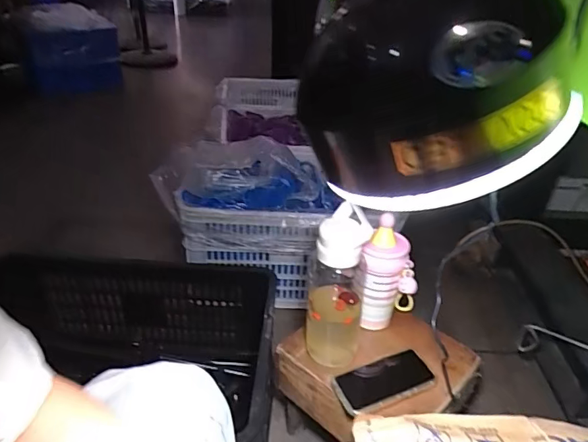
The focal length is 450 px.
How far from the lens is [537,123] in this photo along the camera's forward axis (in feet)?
0.406

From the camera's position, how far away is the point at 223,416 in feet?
1.612

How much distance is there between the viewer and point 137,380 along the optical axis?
0.464m

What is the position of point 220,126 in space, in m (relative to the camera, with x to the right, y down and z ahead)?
(-0.240, -0.307, 1.484)

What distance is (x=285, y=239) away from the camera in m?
1.062

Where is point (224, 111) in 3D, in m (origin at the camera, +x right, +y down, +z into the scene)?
(-0.226, -0.356, 1.475)

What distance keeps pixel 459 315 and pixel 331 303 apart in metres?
0.742

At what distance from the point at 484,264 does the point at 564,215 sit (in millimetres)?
258

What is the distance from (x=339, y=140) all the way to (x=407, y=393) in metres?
0.653

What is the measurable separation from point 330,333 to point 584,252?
3.443 feet

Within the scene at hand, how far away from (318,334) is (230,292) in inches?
8.51

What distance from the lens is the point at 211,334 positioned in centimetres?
96.1

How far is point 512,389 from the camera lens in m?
1.035

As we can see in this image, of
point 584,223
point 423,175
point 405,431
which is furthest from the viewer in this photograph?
point 584,223

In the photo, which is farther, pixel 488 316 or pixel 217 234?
pixel 488 316

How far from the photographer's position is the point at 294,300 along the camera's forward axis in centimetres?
119.7

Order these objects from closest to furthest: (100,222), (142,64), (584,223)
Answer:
(584,223) < (100,222) < (142,64)

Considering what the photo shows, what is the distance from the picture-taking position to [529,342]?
3.130 feet

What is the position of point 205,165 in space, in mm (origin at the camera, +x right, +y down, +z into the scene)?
(-192, -120, 990)

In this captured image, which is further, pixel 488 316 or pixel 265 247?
pixel 488 316

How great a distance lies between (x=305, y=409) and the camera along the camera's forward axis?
79.3 cm

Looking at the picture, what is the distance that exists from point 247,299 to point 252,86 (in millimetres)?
1130

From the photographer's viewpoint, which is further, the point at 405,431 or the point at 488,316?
the point at 488,316
